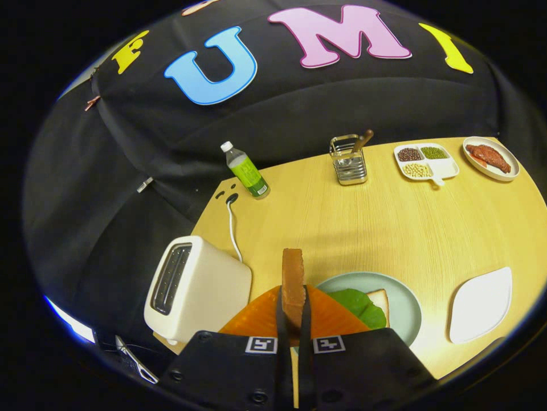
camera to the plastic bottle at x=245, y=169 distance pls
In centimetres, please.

That's 51 centimetres.

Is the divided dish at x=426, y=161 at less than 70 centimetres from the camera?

yes

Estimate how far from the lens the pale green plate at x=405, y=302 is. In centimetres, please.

Roughly 19 centimetres.

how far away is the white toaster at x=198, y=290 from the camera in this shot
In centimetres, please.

23 centimetres.

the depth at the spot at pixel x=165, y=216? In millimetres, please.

It's about 844 millimetres away.

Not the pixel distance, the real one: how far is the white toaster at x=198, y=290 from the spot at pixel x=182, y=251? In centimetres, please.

About 9 centimetres apart.

